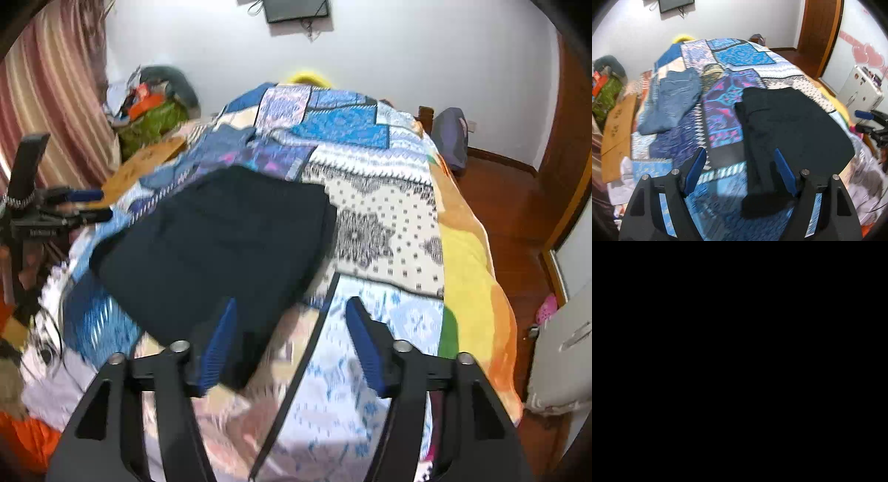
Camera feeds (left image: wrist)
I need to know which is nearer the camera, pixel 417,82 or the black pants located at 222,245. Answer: black pants located at 222,245
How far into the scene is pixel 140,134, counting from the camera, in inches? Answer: 50.7
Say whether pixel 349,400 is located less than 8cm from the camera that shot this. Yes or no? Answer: no
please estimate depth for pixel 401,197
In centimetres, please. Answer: 31.7
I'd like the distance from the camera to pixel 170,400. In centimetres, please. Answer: 4.8
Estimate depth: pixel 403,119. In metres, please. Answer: 0.499
